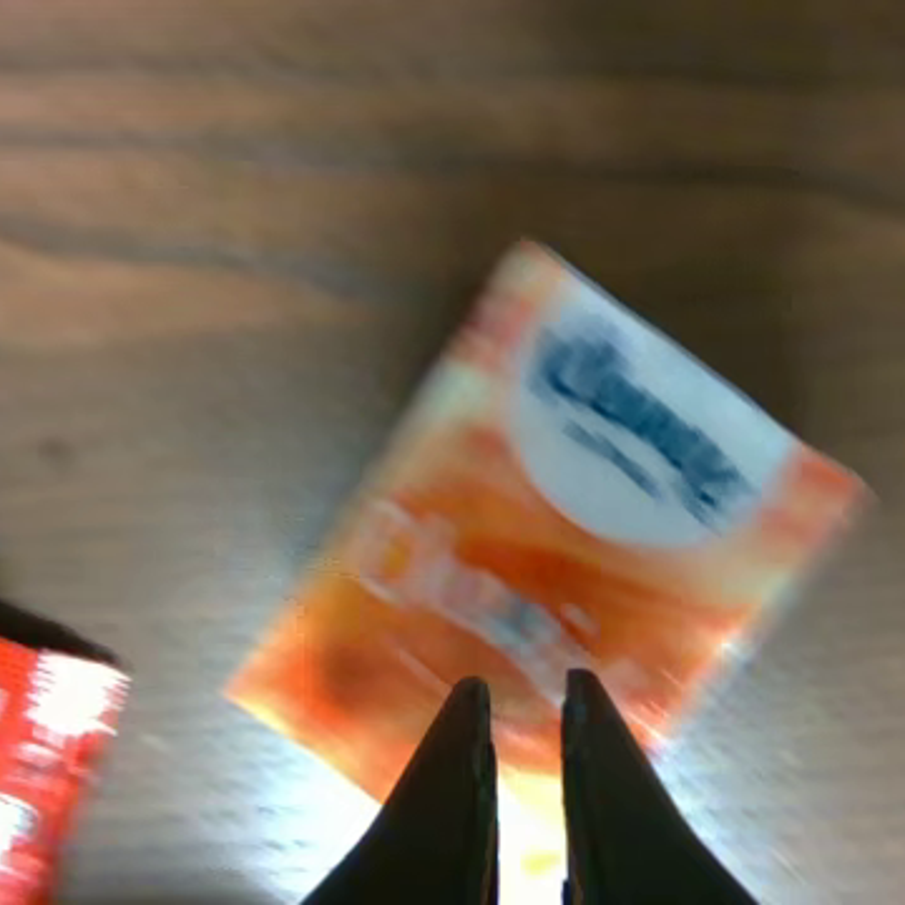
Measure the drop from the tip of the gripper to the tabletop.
About 4.0 centimetres
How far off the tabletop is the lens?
About 13.1 centimetres
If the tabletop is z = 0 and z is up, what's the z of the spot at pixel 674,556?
About 3.2 centimetres
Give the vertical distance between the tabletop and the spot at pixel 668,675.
About 3.4 centimetres
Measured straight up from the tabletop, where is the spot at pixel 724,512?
About 3.2 centimetres
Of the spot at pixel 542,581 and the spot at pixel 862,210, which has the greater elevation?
The spot at pixel 542,581
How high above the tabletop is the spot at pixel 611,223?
About 0.0 centimetres
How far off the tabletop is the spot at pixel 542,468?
About 3.1 centimetres
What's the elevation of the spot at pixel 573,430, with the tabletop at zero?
About 3.1 centimetres
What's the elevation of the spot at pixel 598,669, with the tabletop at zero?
About 3.4 centimetres
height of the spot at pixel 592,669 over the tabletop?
About 3.4 centimetres
